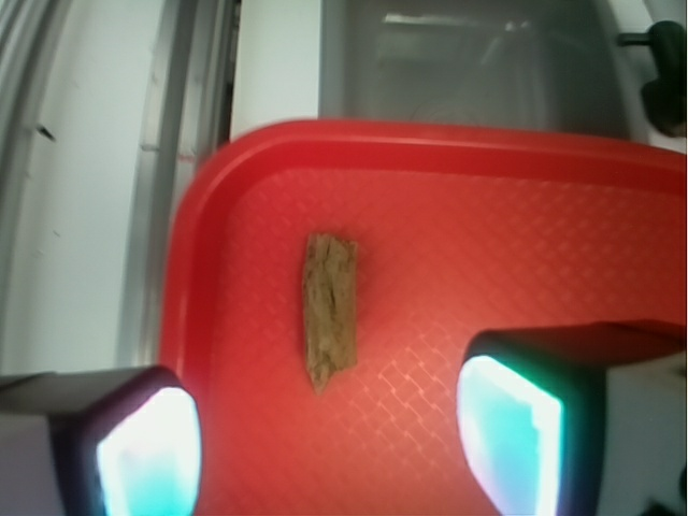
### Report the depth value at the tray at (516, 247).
around 15.3 centimeters

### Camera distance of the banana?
can't see any banana

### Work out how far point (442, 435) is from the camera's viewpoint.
around 14.0 centimeters

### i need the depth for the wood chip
around 13.9 centimeters

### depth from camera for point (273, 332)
around 14.6 centimeters

